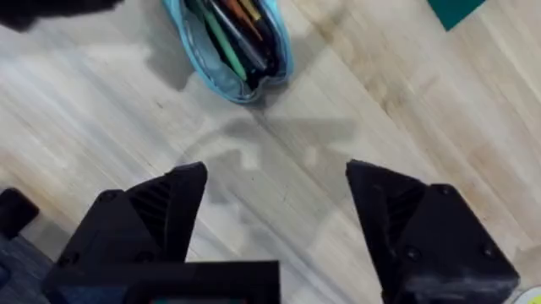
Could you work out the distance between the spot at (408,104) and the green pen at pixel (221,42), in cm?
About 26.2 cm, straight-line.
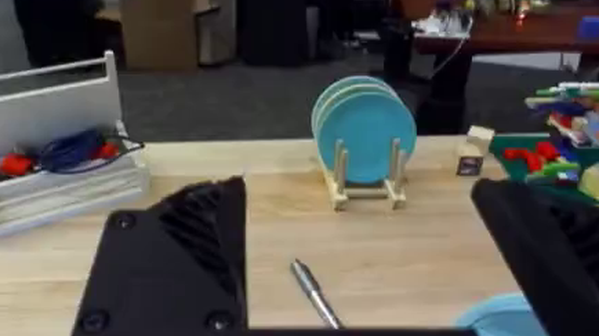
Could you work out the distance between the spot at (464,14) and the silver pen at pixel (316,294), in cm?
About 127.1 cm, straight-line.
